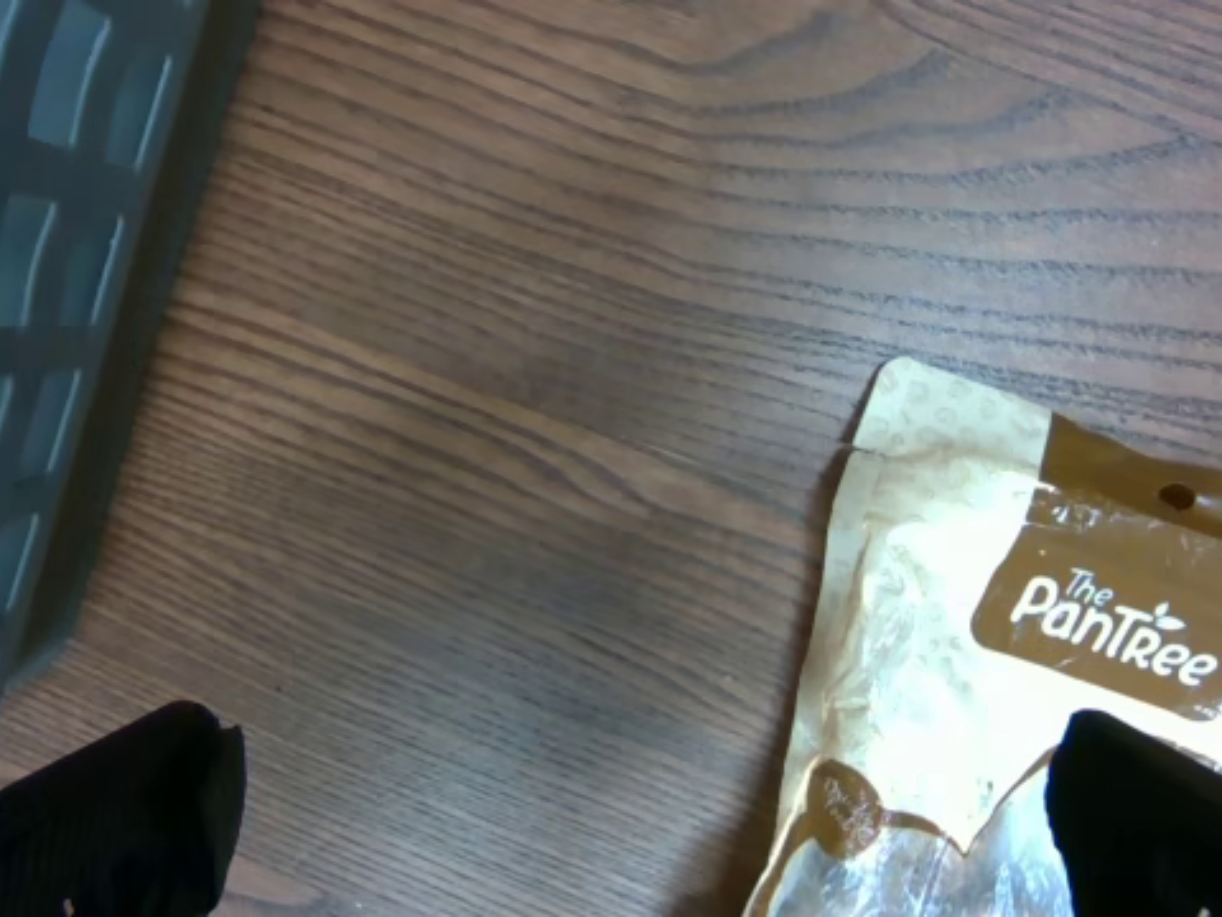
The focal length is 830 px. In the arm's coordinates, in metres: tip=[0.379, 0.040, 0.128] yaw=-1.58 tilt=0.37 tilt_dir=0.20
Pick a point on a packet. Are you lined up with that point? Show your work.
Packet: pixel (1065, 574)
Spot straight below the gripper: (660, 538)
Gap right in the image ≈ 0.100 m
Gap up in the image ≈ -0.003 m
Image right, in the arm's axes = (cos(yaw), sin(yaw)) = (cos(-1.58), sin(-1.58)) = (-0.009, -1.000)
Image up, in the arm's axes = (-sin(yaw), cos(yaw)) = (1.000, -0.009)
Move = gap right * image right + gap up * image up = 0.100 * (-0.009, -1.000) + (-0.003) * (1.000, -0.009) = (-0.004, -0.100) m
New position = tip + move = (0.379, 0.040) + (-0.004, -0.100) = (0.375, -0.060) m
Distance to move = sqrt((-0.004)^2 + (-0.100)^2) = 0.100 m
Lined up (within 0.02 m)? 0.100 >= 0.02, so no
